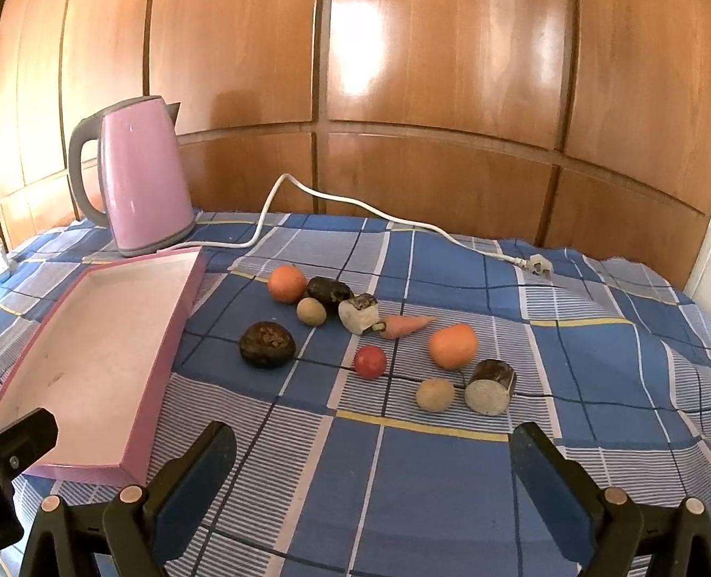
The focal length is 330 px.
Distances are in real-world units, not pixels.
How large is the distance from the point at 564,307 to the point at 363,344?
0.750 ft

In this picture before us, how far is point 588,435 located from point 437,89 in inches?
19.01

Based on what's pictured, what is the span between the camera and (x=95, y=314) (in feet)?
1.007

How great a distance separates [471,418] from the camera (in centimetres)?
21.9

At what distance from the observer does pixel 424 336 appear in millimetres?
302

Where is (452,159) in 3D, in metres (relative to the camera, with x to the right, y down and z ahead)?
(0.148, -0.206, 0.482)

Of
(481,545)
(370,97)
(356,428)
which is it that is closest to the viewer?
(481,545)

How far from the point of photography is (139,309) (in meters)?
0.315

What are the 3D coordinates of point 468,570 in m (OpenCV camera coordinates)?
(0.059, 0.148, 0.122)

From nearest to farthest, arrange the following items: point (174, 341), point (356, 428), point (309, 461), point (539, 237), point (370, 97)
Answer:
point (309, 461), point (356, 428), point (174, 341), point (370, 97), point (539, 237)

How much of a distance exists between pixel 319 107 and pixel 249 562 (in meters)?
0.573

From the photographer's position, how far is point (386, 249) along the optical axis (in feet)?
1.470

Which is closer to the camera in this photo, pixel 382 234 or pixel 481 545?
pixel 481 545

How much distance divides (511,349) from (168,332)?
30.9cm

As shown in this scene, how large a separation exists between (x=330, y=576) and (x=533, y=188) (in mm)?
557

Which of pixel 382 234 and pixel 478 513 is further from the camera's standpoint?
pixel 382 234

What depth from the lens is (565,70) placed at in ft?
1.182

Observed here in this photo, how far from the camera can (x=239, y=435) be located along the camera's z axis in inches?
7.84

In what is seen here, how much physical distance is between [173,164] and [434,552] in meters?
0.551

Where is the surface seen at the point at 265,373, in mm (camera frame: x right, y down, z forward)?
(-73, 67, 255)

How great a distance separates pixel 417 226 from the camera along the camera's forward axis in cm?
48.9

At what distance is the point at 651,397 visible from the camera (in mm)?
220

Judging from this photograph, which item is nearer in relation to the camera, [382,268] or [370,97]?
[382,268]
